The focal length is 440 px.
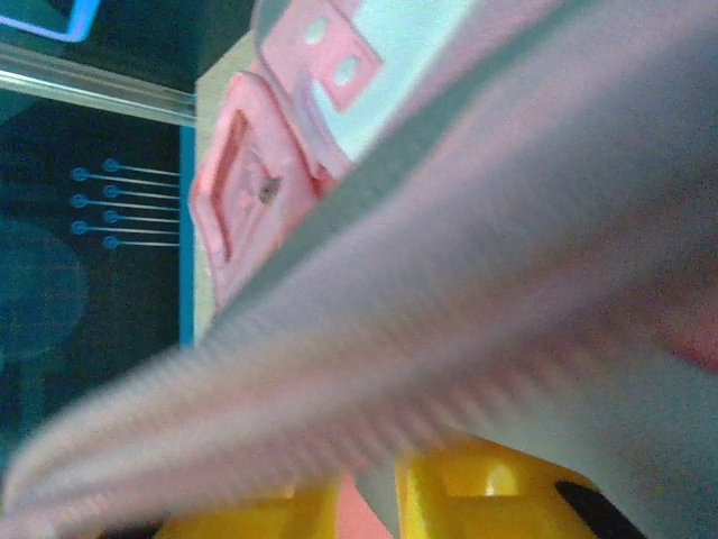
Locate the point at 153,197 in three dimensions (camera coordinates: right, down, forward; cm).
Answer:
(-31.6, -11.7, 66.6)

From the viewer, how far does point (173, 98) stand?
65.1cm

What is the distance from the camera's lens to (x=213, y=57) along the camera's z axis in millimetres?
554

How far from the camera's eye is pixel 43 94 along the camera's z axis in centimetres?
56.2

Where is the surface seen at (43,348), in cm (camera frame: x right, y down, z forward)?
(-42.3, 9.9, 57.9)

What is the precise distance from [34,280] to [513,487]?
0.681 m

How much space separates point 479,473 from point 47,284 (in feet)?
2.207

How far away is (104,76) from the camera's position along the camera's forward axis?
1.940 feet

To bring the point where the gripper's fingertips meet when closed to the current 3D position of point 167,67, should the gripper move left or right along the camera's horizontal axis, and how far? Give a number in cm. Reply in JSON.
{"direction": "left", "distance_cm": 26.1}

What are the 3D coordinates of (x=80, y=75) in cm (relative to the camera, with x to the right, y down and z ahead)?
(-37.0, -26.2, 57.4)

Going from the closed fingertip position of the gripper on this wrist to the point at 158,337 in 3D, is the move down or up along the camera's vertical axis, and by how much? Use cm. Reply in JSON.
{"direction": "down", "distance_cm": 6.3}

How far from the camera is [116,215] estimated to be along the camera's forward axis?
2.079 ft

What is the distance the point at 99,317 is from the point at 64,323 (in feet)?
0.139

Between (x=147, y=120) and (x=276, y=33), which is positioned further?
(x=147, y=120)

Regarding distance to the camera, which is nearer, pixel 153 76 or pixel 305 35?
pixel 305 35

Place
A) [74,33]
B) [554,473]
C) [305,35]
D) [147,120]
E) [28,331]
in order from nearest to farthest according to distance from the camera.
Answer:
[554,473] < [305,35] < [74,33] < [28,331] < [147,120]

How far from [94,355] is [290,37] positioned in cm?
57.2

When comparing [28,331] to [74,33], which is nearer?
[74,33]

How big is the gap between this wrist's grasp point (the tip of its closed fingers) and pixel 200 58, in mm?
597

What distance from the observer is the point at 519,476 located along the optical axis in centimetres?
6.5

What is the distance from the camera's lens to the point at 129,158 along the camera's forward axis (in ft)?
2.111

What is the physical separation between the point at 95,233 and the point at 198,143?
19.4 centimetres

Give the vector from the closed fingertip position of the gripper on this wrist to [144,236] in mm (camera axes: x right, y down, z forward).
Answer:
(-328, -91, 565)

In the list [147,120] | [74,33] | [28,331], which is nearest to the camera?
[74,33]

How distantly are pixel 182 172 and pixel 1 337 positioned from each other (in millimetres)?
328

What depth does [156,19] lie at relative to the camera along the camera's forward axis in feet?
1.557

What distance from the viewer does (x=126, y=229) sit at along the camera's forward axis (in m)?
0.642
